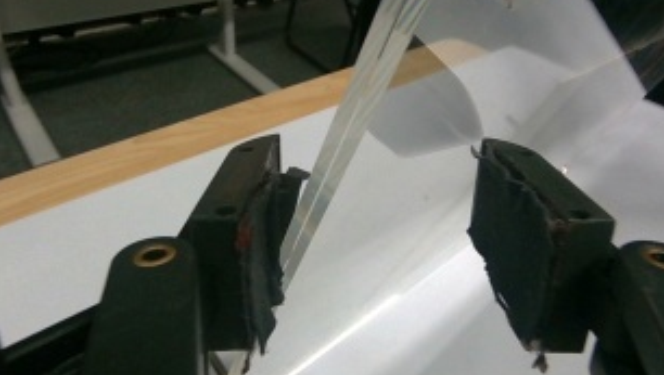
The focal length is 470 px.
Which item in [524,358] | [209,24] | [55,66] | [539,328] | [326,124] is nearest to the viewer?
[539,328]

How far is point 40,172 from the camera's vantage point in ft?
1.21

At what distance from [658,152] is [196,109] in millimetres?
1412

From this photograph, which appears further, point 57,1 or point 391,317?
point 57,1

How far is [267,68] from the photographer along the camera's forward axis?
188.7 centimetres

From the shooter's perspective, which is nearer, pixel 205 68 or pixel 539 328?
pixel 539 328

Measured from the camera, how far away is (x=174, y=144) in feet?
1.35

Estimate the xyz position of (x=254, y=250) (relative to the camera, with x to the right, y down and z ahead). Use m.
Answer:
(-0.013, 0.011, 0.081)

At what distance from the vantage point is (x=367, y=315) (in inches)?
10.76

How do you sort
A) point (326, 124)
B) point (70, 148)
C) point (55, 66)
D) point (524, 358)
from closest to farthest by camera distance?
point (524, 358) → point (326, 124) → point (70, 148) → point (55, 66)

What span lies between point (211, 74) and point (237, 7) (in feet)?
2.24

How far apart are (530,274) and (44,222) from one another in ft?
1.04

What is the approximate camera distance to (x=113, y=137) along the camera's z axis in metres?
1.43

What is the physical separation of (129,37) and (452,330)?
2023mm

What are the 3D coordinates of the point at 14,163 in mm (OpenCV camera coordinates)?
(-873, -66, 1293)

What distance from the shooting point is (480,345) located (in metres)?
0.27

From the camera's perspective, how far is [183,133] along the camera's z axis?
0.43 metres

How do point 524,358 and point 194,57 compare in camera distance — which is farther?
point 194,57

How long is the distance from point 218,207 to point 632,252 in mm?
64

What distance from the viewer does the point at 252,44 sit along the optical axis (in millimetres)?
2047

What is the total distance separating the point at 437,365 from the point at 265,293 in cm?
19.4

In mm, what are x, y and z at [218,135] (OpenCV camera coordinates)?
(-104, -48, 430)

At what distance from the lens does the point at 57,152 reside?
1332 mm
